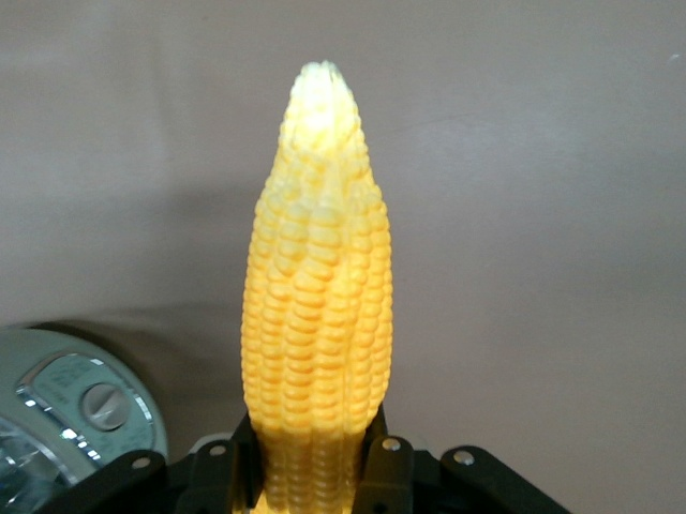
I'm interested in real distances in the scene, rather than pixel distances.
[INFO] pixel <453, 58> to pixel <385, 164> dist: 10.7 cm
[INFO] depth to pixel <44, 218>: 38.8 cm
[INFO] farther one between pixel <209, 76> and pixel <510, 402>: pixel <510, 402>
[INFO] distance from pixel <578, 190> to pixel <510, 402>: 21.9 cm
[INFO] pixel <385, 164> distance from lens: 37.6 cm
